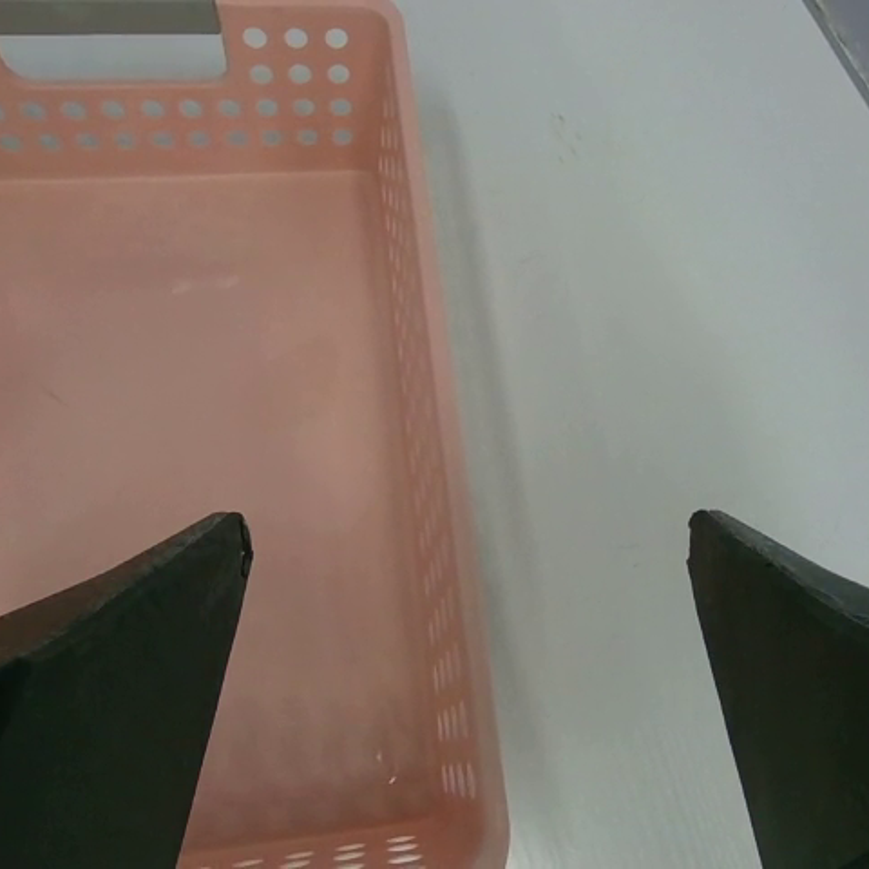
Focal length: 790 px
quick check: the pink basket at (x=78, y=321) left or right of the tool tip I'm going with left.
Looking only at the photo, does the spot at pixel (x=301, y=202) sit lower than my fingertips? No.
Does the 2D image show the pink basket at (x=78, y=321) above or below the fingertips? The pink basket at (x=78, y=321) appears above the fingertips in the 2D image.
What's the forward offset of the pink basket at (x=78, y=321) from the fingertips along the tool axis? Around 147 millimeters forward.
